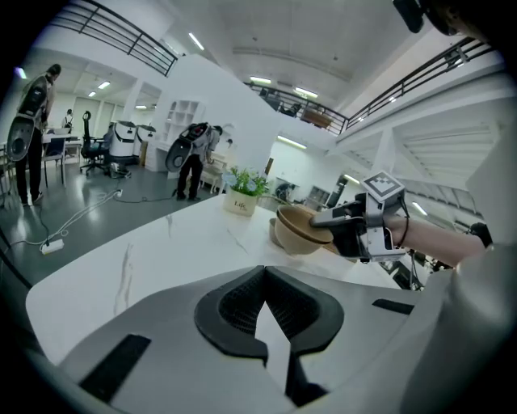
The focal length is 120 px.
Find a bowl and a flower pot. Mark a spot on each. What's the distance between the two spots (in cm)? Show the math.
Bowl: at (293, 243), depth ≈ 21.5 cm
Flower pot: at (237, 203), depth ≈ 42.5 cm
Offset in the image plane ≈ 16.3 cm
Depth offset = 42.5 − 21.5 = 21.0 cm
Total distance = √(offset in the image plane² + depth offset²) = √(16.3² + 21.0²) = 26.6 cm
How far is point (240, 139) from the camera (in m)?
2.451
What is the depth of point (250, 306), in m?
0.077
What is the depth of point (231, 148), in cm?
250.8
